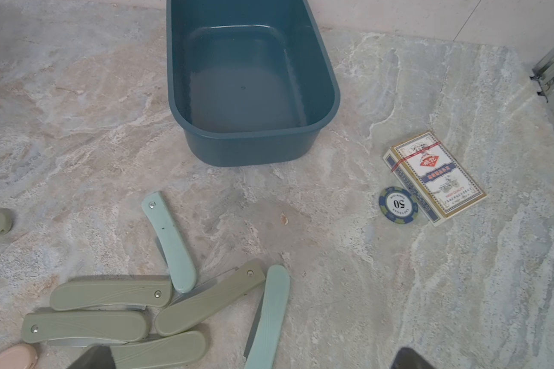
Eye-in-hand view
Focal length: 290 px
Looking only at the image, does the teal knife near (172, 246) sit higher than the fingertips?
yes
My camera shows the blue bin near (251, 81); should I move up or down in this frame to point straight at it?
up
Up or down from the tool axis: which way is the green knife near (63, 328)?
down
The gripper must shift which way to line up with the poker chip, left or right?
right
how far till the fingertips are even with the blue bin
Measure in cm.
33.0
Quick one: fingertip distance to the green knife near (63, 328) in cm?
21.8
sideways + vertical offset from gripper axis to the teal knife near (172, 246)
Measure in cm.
left 7.6 and down 7.7
